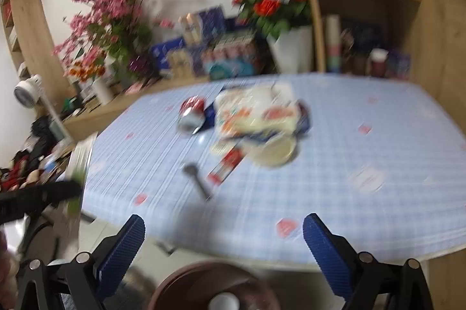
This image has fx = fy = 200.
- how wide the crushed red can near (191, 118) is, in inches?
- Just about 2.3 in.
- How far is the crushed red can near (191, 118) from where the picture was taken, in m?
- Close to 0.418 m.
